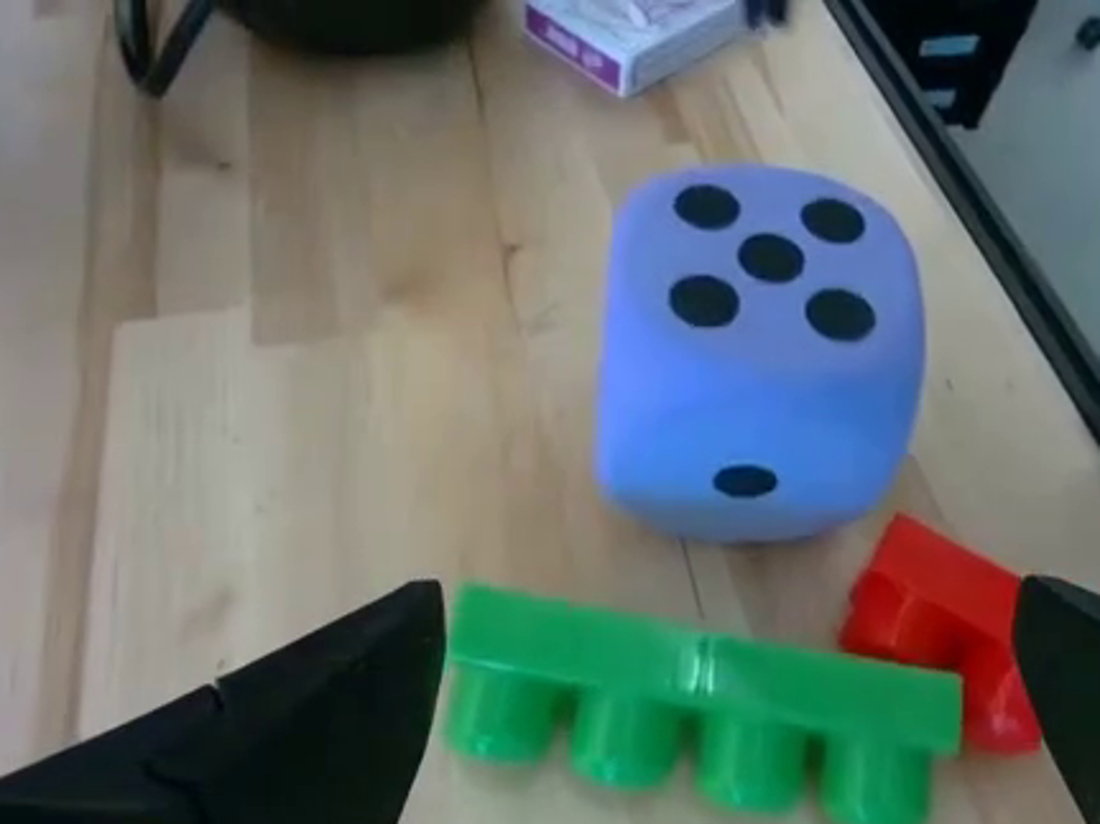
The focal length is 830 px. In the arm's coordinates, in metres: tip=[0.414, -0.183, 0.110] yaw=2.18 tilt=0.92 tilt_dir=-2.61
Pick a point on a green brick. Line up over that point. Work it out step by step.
Green brick: at (705, 702)
Where the gripper would land: (659, 786)
Gap right in the picture ≈ 0.010 m
Gap up in the picture ≈ 0.016 m
Picture right, in the arm's axes = (cos(yaw), sin(yaw)) = (cos(2.18), sin(2.18)) = (-0.572, 0.820)
Picture up, in the arm's axes = (-sin(yaw), cos(yaw)) = (-0.820, -0.572)
Move = gap right * picture right + gap up * picture up = 0.010 * (-0.572, 0.820) + 0.016 * (-0.820, -0.572) = (-0.019, -0.001) m
New position = tip + move = (0.414, -0.183) + (-0.019, -0.001) = (0.395, -0.184) m
Distance to move = sqrt((-0.019)^2 + (-0.001)^2) = 0.019 m
Already lined up (within 0.02 m)? 0.019 < 0.02, so yes
